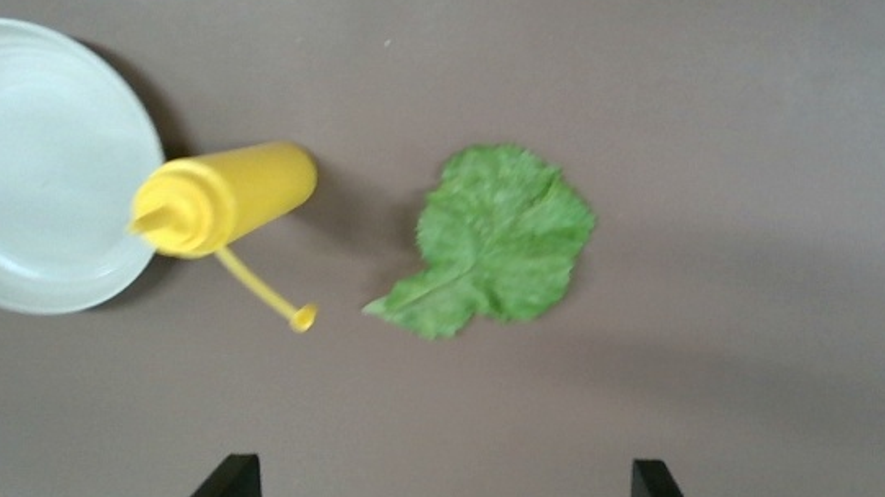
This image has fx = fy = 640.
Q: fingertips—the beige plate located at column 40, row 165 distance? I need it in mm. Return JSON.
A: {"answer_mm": 428}
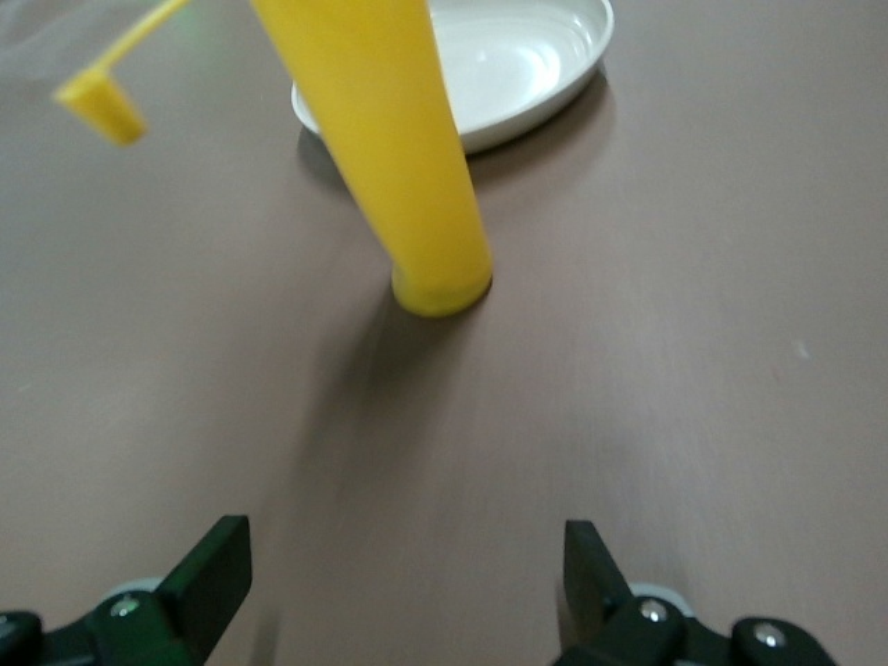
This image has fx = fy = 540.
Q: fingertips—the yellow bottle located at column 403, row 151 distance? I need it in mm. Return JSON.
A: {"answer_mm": 114}
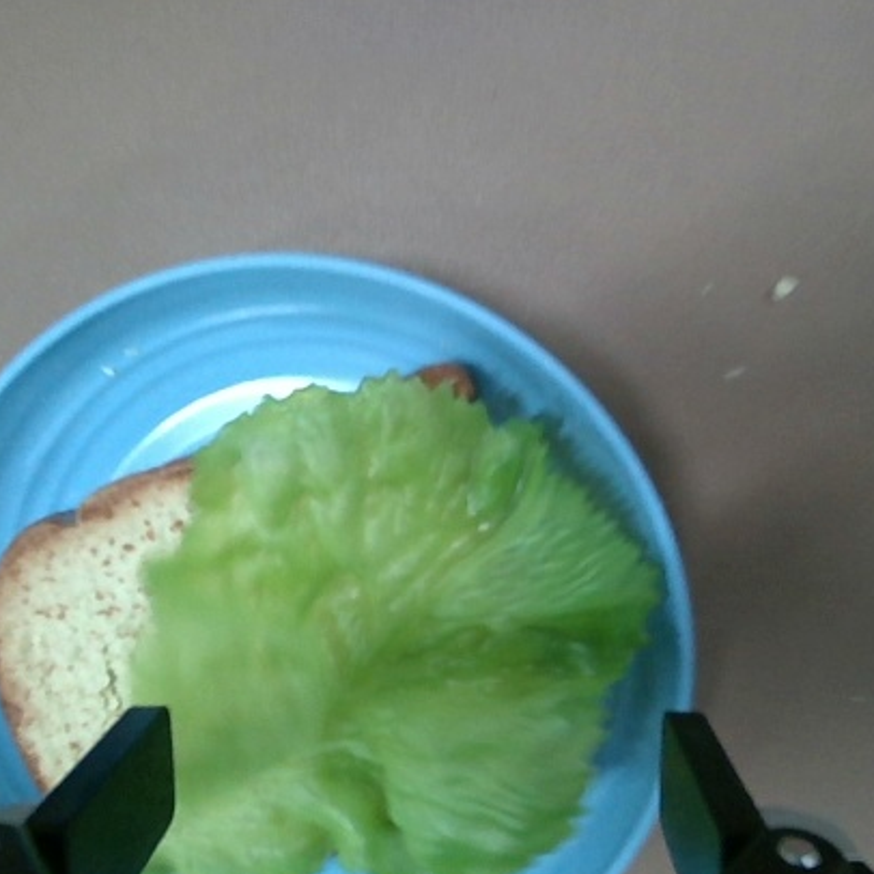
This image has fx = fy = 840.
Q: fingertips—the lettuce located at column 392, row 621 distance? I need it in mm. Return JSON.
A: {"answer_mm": 27}
